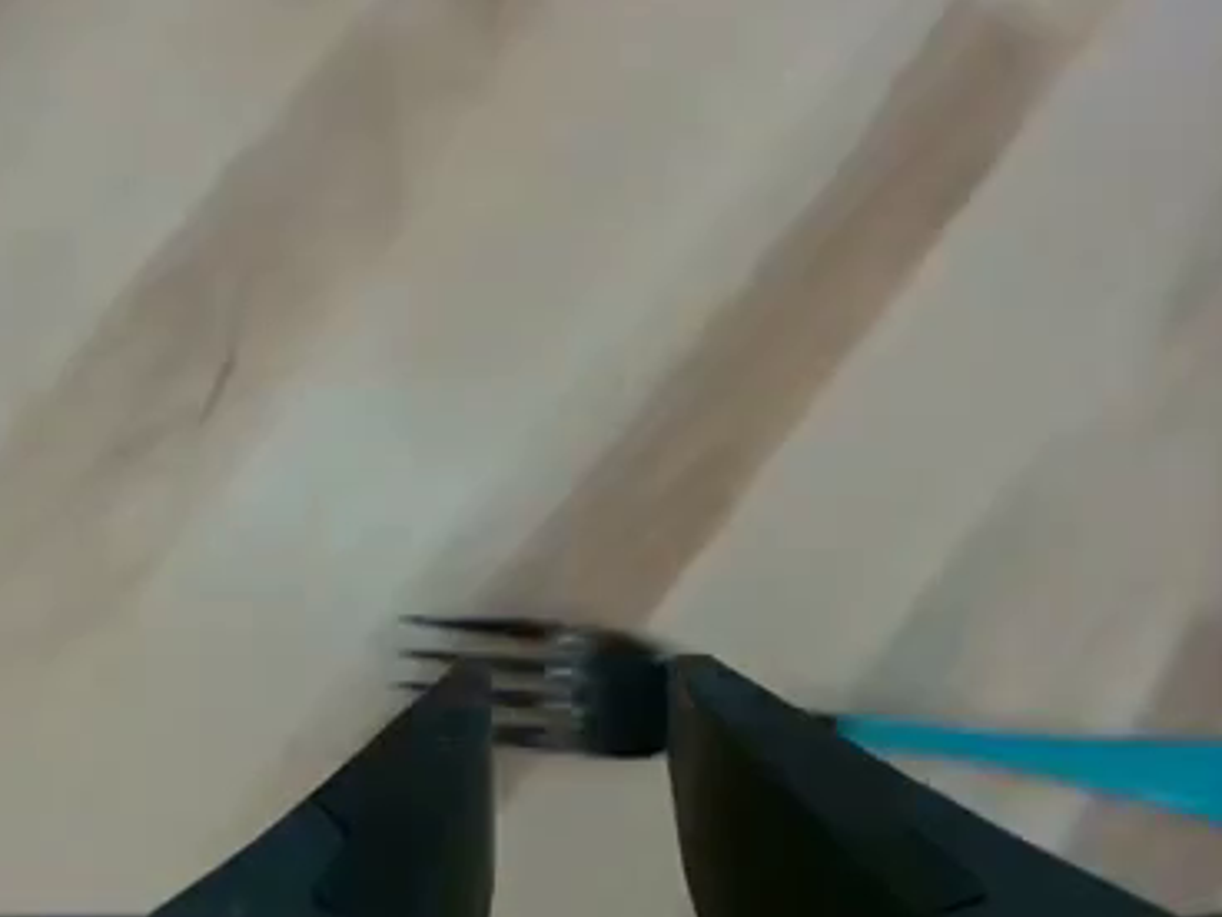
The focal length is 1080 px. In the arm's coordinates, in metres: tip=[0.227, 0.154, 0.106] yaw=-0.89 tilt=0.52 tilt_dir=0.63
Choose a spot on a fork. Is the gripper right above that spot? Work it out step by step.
Fork: at (579, 696)
Spot straight below the gripper: (511, 707)
Gap right in the image ≈ 0.014 m
Gap up in the image ≈ 0.003 m
Image right, in the arm's axes = (cos(yaw), sin(yaw)) = (cos(-0.89), sin(-0.89)) = (0.629, -0.777)
Image up, in the arm's axes = (-sin(yaw), cos(yaw)) = (0.777, 0.629)
Move = gap right × image right + gap up × image up = 0.014 × (0.629, -0.777) + 0.003 × (0.777, 0.629) = (0.011, -0.009) m
Target = tip + move = (0.227, 0.154) + (0.011, -0.009) = (0.238, 0.145) m
Distance to move = √(0.011² + (-0.009)²) = 0.014 m
Lined up (within 0.02 m)? 0.014 < 0.02, so yes
